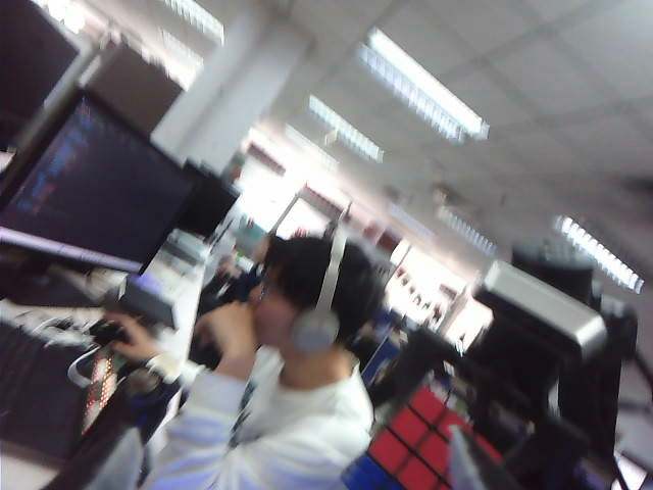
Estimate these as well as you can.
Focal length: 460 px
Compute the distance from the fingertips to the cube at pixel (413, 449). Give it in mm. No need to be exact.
roughly 195 millimetres

